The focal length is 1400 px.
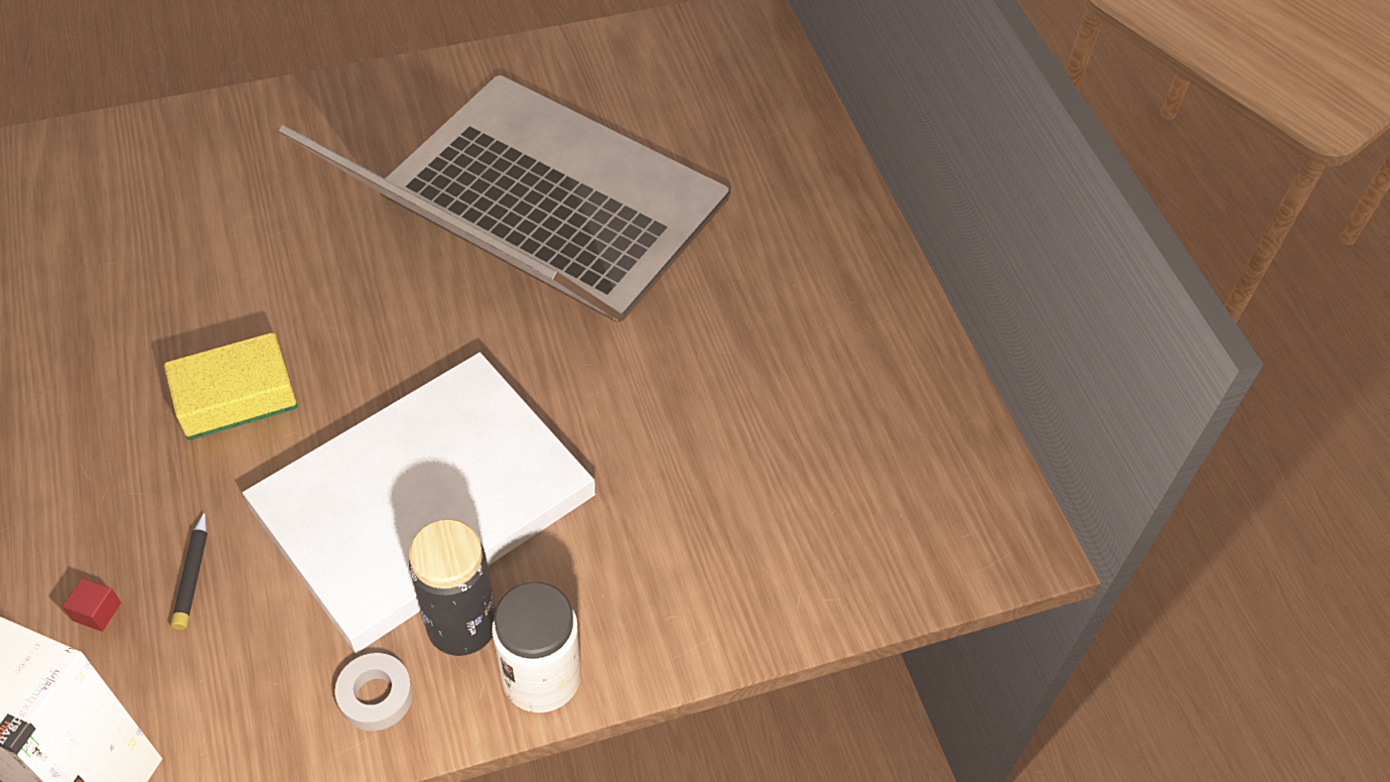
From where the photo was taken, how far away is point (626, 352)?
4.601 feet

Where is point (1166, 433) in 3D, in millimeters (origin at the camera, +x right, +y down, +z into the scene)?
(370, 33, 1103)

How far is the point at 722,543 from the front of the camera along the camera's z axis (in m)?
1.282

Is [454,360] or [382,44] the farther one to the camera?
[382,44]

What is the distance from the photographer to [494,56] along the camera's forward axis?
164.4cm

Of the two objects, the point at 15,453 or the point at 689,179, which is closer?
the point at 15,453

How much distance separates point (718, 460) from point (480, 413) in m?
0.229

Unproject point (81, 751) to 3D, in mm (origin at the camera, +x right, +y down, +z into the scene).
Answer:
(-447, 263, 1025)

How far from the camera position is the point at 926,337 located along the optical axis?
1427 mm

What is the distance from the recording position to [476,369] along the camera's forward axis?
134.8 centimetres

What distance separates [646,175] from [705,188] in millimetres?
66

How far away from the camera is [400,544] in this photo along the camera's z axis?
1237 millimetres

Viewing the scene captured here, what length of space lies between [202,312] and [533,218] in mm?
348

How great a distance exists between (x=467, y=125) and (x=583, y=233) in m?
0.207

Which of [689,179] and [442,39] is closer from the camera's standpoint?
[689,179]

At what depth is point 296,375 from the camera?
1372 millimetres

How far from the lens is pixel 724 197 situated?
1.513 metres
